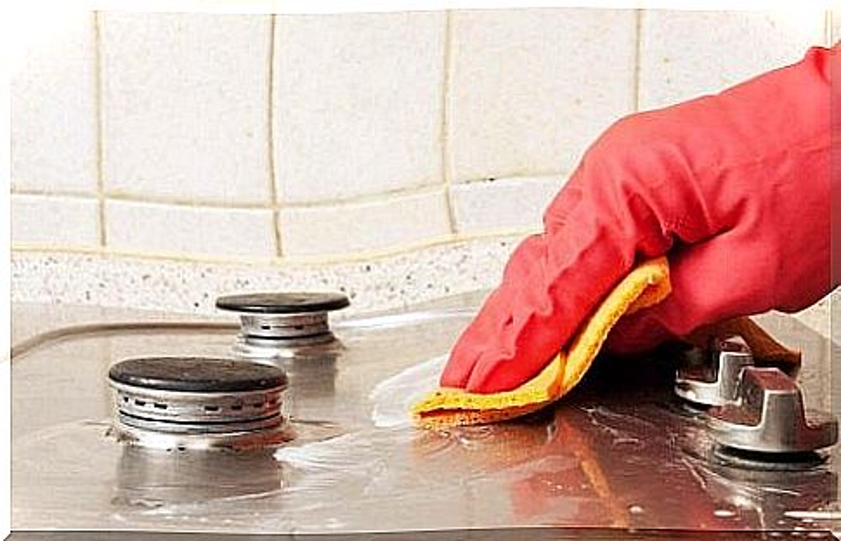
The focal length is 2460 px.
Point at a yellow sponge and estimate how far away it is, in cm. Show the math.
Location: (560, 368)
Edge pixels: (429, 427), (668, 281)
Size in pixels = √((668 - 429)² + (427 - 281)²) = 280 px
True size ≈ 11.9 cm
Distance = focal length × true size / size in pixels = 2460 × 11.9 / 280 = 104.5 cm
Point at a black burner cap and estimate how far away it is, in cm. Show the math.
Location: (196, 375)
Edge pixels: (108, 371), (285, 377)
Size in pixels = √((285 - 108)² + (377 - 371)²) = 177 px
True size ≈ 7.4 cm
Distance = focal length × true size / size in pixels = 2460 × 7.4 / 177 = 102.8 cm
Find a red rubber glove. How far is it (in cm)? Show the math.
Location: (680, 210)
Edge pixels: (441, 380), (826, 127)
Size in pixels = √((826 - 441)² + (380 - 127)²) = 461 px
True size ≈ 19.2 cm
Distance = focal length × true size / size in pixels = 2460 × 19.2 / 461 = 102.5 cm
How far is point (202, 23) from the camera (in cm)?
142.8
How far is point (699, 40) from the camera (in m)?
1.441
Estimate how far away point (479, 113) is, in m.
1.442
